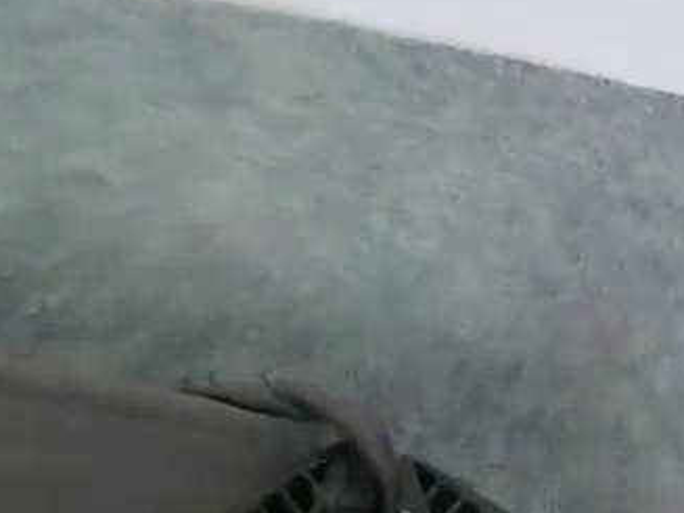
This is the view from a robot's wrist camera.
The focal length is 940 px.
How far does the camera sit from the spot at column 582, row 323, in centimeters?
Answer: The depth is 36.6 cm.
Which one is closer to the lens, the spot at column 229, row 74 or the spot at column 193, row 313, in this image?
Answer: The spot at column 193, row 313, by the look of it.
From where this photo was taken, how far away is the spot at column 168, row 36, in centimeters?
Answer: Approximately 40.0 cm.
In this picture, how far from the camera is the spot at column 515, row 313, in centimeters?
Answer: Close to 36.3 cm.
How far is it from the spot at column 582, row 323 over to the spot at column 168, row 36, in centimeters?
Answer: Straight line: 20.4 cm.
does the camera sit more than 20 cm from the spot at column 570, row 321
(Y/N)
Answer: Y
